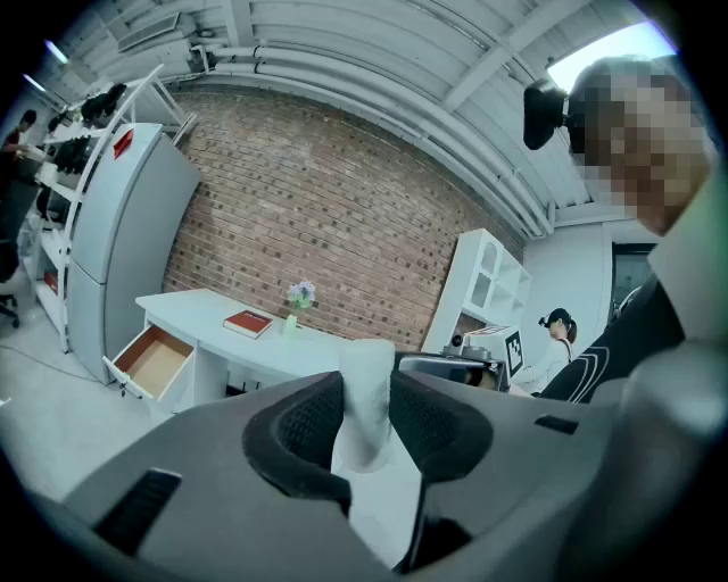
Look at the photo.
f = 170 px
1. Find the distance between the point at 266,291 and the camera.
1.15m
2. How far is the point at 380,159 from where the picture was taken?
1.28m
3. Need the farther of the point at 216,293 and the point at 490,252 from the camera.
the point at 490,252
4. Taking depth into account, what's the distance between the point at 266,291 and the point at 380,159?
1.43m
